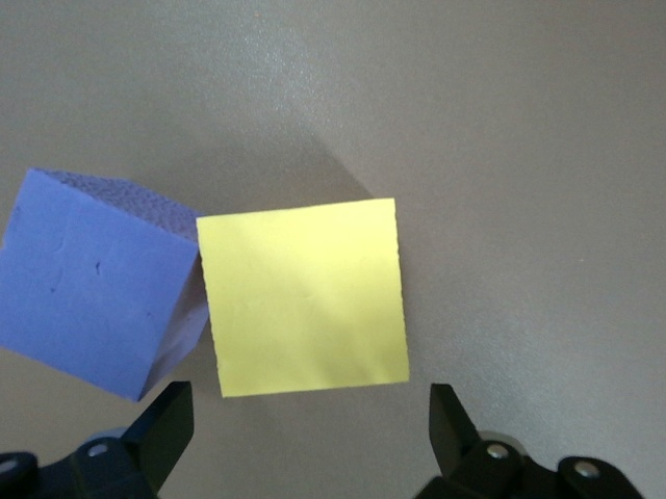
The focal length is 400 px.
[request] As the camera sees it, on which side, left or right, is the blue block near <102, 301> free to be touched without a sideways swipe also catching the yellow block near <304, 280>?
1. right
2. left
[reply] 2
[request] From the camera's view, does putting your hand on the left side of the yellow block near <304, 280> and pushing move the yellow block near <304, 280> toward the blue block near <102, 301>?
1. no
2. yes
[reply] 1
